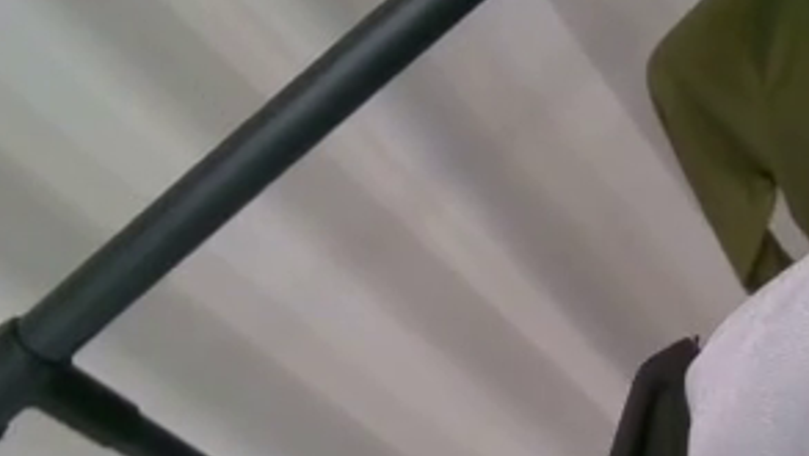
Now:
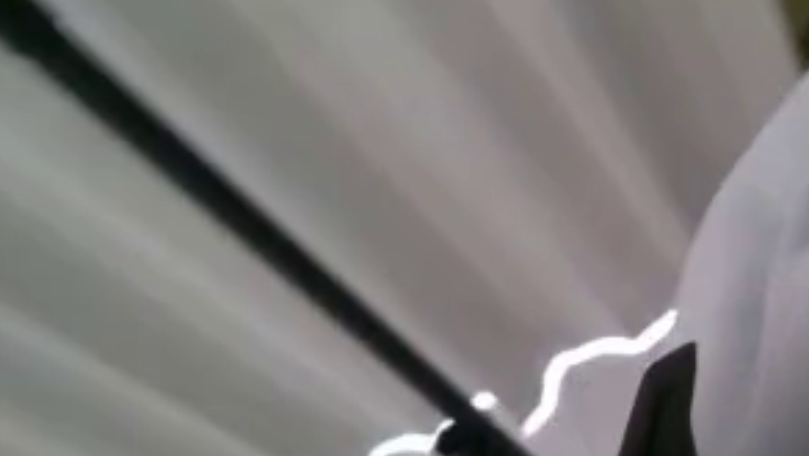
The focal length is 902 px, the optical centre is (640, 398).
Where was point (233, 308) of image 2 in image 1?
out of view
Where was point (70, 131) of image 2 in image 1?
out of view
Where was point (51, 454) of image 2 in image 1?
out of view
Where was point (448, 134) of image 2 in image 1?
[441, 408]
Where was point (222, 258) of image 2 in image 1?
out of view
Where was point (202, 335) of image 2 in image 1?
out of view
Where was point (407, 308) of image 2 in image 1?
out of view
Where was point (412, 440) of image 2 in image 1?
out of view
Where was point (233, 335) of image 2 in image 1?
out of view
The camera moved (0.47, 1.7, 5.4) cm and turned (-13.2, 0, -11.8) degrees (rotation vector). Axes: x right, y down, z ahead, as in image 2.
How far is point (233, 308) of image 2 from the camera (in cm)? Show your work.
Match in image 1: out of view, so can't triangulate
Depth ≈ 129.2 cm
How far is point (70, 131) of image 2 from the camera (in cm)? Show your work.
Match in image 1: out of view, so can't triangulate
Depth ≈ 101.9 cm
